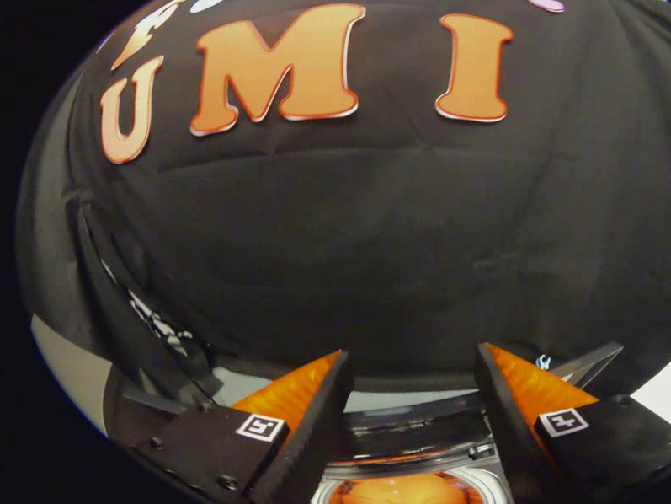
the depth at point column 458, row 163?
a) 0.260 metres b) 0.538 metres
b)

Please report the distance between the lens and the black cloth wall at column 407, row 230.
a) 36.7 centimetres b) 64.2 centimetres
b)

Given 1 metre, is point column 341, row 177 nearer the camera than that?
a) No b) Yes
b)

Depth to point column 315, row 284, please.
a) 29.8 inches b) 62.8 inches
a)

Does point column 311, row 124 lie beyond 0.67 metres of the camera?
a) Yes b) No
b)

